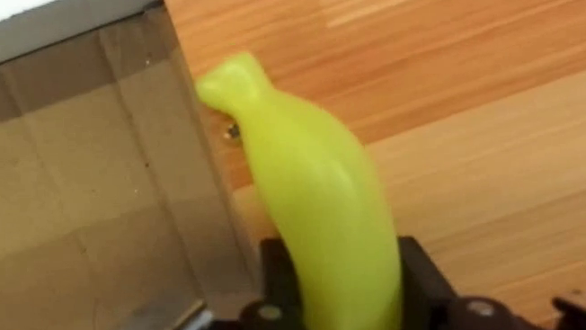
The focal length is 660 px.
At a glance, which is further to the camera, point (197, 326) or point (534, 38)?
point (534, 38)

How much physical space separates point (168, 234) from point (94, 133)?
2.03 inches

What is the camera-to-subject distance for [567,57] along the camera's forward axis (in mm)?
172

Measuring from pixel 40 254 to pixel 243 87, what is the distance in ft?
0.515

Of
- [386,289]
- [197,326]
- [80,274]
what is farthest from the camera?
[80,274]

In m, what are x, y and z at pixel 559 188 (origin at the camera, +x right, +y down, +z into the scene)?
(0.068, 0.006, 0.177)

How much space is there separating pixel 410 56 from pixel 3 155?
0.174m

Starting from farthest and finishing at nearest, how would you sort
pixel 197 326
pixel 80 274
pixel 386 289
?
pixel 80 274
pixel 386 289
pixel 197 326

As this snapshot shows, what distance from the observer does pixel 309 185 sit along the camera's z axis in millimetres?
149

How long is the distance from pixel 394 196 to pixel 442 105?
26 millimetres

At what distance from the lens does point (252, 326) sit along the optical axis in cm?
12.4

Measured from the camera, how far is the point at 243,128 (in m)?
0.160

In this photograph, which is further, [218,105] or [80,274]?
[80,274]

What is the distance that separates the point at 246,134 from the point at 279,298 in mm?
42

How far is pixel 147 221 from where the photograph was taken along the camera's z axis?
27.2 cm

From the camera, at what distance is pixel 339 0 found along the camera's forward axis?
16.7 centimetres

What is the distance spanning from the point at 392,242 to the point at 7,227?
0.598 ft

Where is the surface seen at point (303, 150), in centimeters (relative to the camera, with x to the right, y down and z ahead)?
(0.2, -0.3, 15.0)

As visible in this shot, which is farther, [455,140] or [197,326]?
[455,140]

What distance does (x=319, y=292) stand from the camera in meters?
0.150

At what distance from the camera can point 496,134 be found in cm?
17.4

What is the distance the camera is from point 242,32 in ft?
0.548

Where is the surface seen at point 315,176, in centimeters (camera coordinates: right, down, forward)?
(0.5, 0.3, 14.8)
